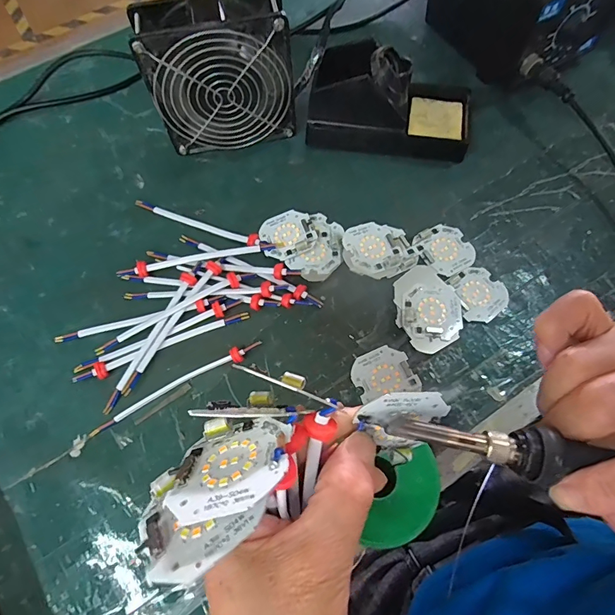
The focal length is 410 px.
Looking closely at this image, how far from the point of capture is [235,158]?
40.2 centimetres

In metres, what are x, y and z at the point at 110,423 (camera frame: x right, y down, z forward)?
(-0.149, 0.088, 0.308)

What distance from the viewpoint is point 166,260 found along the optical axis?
1.170ft

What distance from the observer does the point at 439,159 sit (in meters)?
0.387

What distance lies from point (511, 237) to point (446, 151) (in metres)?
0.100

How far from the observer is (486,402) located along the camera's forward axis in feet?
1.011

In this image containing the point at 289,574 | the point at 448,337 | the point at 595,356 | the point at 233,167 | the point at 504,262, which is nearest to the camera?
the point at 289,574

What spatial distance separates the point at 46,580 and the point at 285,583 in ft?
0.747

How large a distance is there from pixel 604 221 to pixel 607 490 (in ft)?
0.976

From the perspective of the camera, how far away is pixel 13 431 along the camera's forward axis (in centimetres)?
30.8

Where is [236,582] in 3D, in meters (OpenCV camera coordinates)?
(-0.026, 0.101, 0.149)

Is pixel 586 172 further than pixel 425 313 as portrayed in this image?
Yes

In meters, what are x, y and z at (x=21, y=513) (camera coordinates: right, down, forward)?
(-0.202, 0.146, 0.288)

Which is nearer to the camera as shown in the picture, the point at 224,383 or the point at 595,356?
the point at 595,356

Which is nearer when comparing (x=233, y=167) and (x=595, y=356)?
(x=595, y=356)

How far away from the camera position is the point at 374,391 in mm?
313

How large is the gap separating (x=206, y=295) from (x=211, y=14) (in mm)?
210

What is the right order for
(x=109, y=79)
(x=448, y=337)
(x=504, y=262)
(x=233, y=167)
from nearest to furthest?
(x=448, y=337) → (x=504, y=262) → (x=233, y=167) → (x=109, y=79)

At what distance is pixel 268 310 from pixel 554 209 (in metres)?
0.275

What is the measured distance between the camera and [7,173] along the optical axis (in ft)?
1.320

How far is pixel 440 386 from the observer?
0.314 meters

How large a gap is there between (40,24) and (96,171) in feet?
5.721

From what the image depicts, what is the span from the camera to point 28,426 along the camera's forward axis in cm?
31.0
